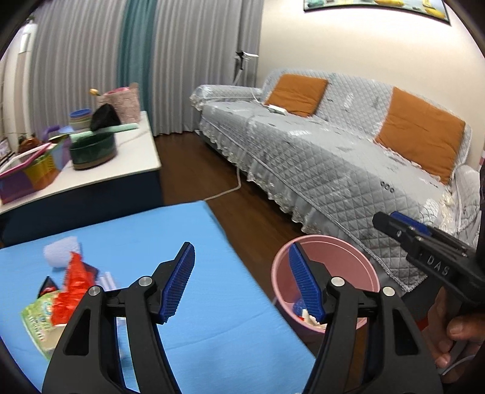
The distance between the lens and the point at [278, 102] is 4.5 ft.
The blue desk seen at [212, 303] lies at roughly 0.8 ft from the camera.
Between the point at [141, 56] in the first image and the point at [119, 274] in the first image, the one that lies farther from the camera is the point at [141, 56] in the first image.
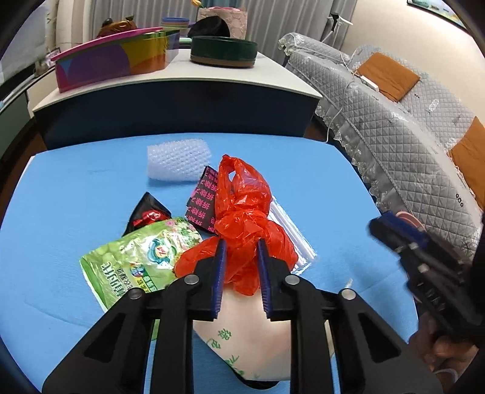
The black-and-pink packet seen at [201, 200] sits 0.6 ft from the camera.
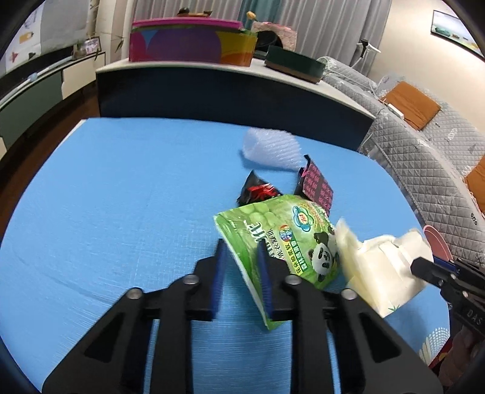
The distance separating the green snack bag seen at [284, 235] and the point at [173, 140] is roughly 0.7 ft.
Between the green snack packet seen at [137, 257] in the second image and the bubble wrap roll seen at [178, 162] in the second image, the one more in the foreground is the green snack packet.
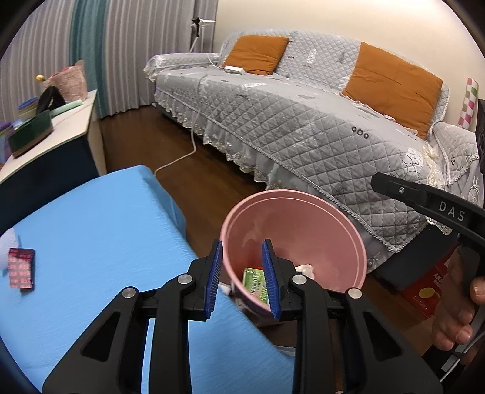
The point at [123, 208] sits 0.8 ft from the camera.
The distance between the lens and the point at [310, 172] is 1.8 ft.
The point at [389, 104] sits 2.0 ft from the camera.
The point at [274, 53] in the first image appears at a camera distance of 5.5 ft.
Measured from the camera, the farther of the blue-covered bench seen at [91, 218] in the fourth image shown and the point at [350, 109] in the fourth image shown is the point at [350, 109] in the fourth image shown.
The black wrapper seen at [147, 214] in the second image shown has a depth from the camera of 0.6 ft.
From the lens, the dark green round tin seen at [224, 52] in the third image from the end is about 0.9 ft away.
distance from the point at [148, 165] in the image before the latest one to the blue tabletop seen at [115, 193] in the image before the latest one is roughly 0.2 ft
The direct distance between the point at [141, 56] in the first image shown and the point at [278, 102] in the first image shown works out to 5.0 ft.
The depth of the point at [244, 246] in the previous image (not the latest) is 0.4 ft.
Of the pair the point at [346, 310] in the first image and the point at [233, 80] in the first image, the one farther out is the point at [233, 80] in the first image.
